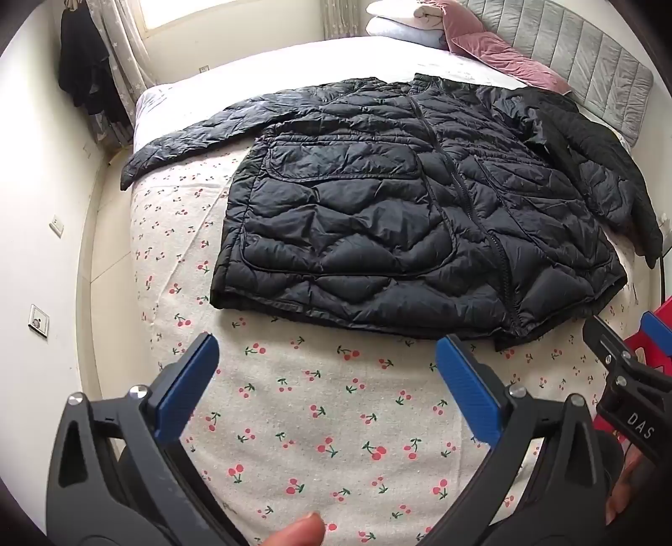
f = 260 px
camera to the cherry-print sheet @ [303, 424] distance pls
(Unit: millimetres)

175

